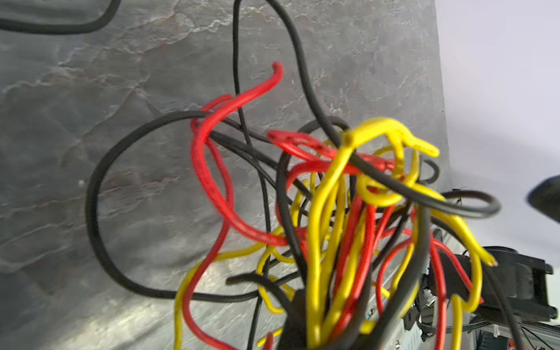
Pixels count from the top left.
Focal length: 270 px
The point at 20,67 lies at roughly 5 in from the camera.
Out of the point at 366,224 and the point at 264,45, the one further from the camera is the point at 264,45.
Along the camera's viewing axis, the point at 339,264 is 3 in out.
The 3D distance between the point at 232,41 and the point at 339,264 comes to 6 in.
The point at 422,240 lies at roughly 3 in from the camera.
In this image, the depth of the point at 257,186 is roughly 8 in.
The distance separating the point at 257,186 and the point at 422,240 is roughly 5 in.
